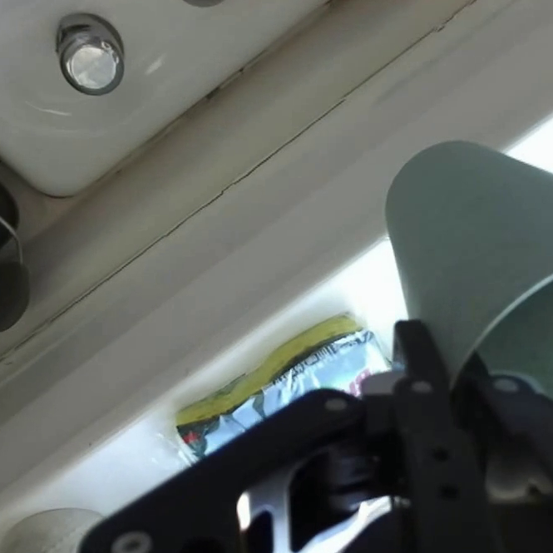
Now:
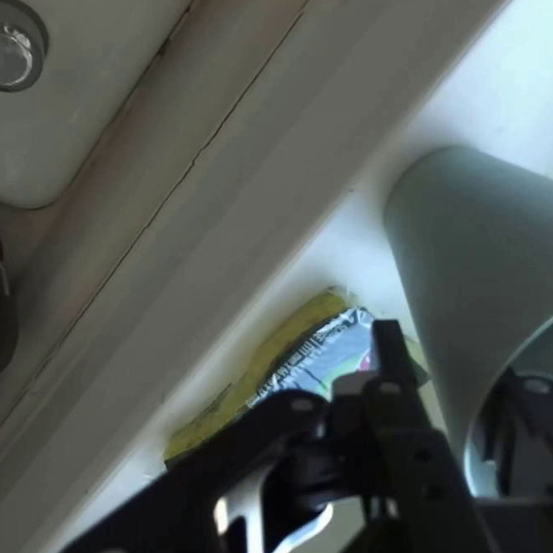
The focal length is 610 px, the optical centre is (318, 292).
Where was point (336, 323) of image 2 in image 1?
[349, 339]
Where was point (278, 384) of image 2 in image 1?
[292, 378]
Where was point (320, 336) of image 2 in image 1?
[335, 346]
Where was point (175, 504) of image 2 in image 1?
on the gripper
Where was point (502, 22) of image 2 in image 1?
[519, 148]
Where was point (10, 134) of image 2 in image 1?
[60, 127]
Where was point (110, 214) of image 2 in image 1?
[130, 217]
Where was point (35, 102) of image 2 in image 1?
[91, 106]
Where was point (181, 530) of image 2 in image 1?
on the gripper
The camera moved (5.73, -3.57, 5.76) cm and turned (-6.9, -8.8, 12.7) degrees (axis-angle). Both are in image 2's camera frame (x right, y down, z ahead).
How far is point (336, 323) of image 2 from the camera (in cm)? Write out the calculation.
Same point in image 1: (349, 339)
Lens distortion: small
Without the rotation = (349, 339) rotated by (6.9, 8.8, -12.7) degrees = (445, 247)
Parallax in x = 445 − 336 = 109 px
Pixels from centre = 445 − 318 = 127 px
Depth = (focal length × move right − pixels from centre × move ahead) ÷ parallax = (610 × 5.73 − 127 × 5.76) ÷ 109 = (3495.3 − 731.52) ÷ 109 = 2763.78 ÷ 109 = 25.4 cm
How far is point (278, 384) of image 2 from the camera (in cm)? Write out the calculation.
Same point in image 1: (292, 378)
Lens distortion: small
Without the rotation = (292, 378) rotated by (6.9, 8.8, -12.7) degrees = (397, 298)
Parallax in x = 397 − 278 = 119 px
Pixels from centre = 397 − 318 = 79 px
Depth = (focal length × move right − pixels from centre × move ahead) ÷ parallax = (610 × 5.73 − 79 × 5.76) ÷ 119 = (3495.3 − 455.04) ÷ 119 = 3040.26 ÷ 119 = 25.5 cm
